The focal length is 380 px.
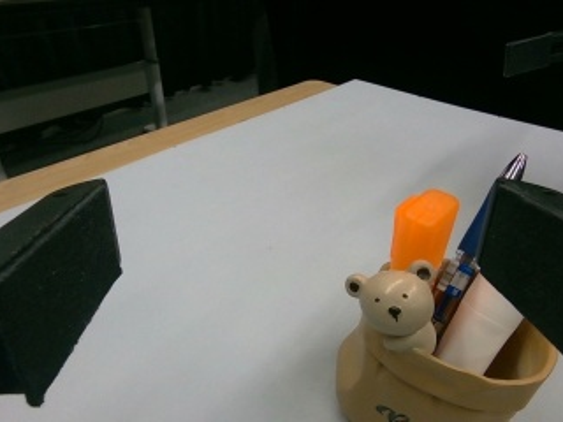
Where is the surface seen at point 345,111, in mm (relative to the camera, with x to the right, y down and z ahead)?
(96, -150, 579)

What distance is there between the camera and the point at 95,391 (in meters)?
0.212

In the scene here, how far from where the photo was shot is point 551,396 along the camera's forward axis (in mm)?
221

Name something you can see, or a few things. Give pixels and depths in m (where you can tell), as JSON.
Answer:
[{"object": "white tube", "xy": [479, 326], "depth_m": 0.170}, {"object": "blue pen", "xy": [479, 225]}]

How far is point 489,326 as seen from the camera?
0.552 ft

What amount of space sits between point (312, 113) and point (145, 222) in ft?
1.065

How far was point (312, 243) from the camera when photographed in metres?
0.326

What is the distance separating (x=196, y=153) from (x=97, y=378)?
0.285 m

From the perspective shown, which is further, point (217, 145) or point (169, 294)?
point (217, 145)

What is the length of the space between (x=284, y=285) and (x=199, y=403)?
103 mm

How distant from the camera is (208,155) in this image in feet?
1.471

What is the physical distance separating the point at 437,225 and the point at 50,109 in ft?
5.721

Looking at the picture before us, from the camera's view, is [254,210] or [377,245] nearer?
[377,245]

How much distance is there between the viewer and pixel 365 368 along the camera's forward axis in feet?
0.580

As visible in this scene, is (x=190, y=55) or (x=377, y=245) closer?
(x=377, y=245)

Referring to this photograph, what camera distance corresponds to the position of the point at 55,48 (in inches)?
68.83

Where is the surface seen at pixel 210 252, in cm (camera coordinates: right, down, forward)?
(-5.9, 3.4, 31.2)

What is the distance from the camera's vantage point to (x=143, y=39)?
165.3 centimetres
